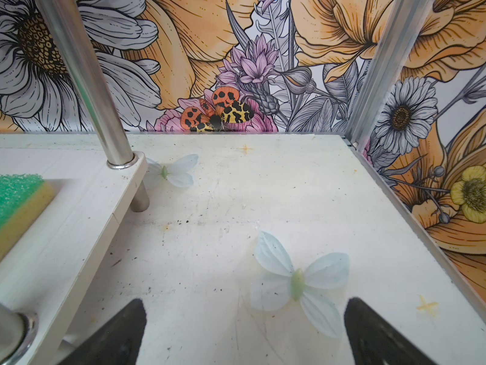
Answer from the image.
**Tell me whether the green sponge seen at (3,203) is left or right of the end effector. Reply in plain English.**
To line up with the green sponge seen at (3,203), the gripper must shift left.

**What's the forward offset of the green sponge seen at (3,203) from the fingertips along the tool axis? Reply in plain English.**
The green sponge seen at (3,203) lies ahead of the gripper tips, along the gripper axis, by 7.0cm.

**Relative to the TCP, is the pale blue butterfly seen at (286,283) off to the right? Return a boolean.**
true

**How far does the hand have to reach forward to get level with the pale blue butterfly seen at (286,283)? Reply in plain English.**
Only counting the approach direction, the pale blue butterfly seen at (286,283) is forward of the fingertip plane by 8.6cm.

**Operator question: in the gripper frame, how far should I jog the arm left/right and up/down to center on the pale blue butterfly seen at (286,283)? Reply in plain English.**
The sideways and vertical offset from the gripper's axis to the pale blue butterfly seen at (286,283) is 4.4cm right and 8.3cm down.

